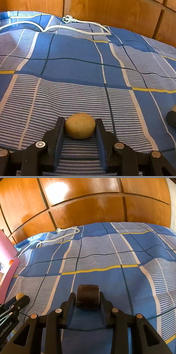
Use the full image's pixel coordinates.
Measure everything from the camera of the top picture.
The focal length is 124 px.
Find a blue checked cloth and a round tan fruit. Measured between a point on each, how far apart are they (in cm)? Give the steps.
Blue checked cloth: pixel (80, 73), depth ≈ 19.0 cm
Round tan fruit: pixel (80, 125), depth ≈ 10.4 cm
Difference in the image plane ≈ 5.5 cm
Depth difference = 19.0 − 10.4 = 8.6 cm
Straight-line distance = √(difference in the image plane² + depth difference²) = √(5.5² + 8.6²) = 10.2 cm
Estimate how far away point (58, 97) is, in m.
0.148
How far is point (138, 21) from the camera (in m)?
0.395
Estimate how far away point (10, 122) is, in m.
0.111
